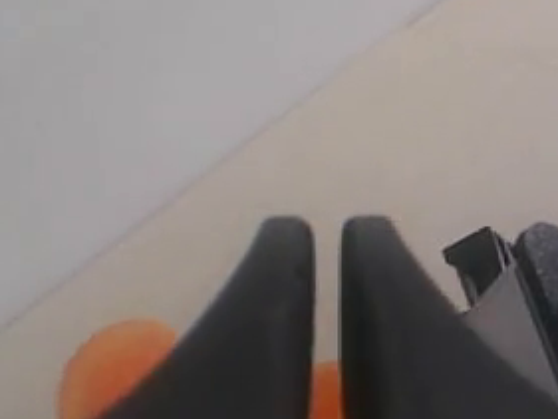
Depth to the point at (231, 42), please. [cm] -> 65.6cm
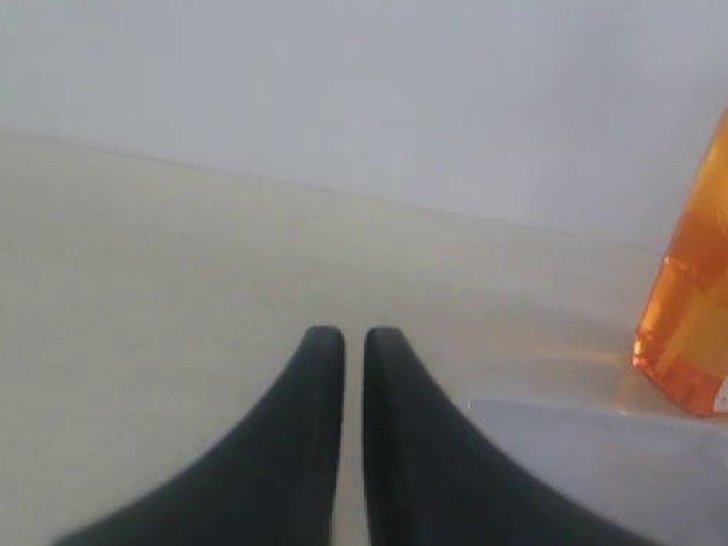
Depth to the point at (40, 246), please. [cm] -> 53.4cm
